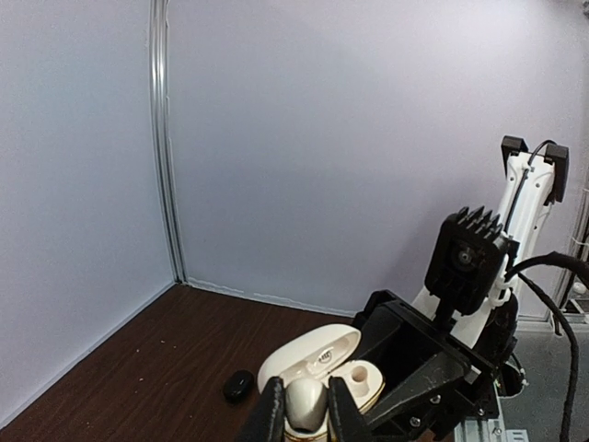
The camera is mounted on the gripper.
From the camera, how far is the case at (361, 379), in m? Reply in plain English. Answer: Seen from the camera, the case at (361, 379) lies at a depth of 0.130 m.
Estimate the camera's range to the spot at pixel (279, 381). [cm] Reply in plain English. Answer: The spot at pixel (279, 381) has a depth from the camera of 8.7 cm.
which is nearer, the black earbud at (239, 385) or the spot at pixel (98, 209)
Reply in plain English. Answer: Of the black earbud at (239, 385) and the spot at pixel (98, 209), the one in front from the camera's view is the black earbud at (239, 385).
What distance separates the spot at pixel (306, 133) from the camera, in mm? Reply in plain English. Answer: Seen from the camera, the spot at pixel (306, 133) lies at a depth of 633 mm.
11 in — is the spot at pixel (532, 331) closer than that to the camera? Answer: Nope.
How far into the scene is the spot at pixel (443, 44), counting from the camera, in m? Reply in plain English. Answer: Relative to the camera, the spot at pixel (443, 44) sits at a depth of 0.485 m.
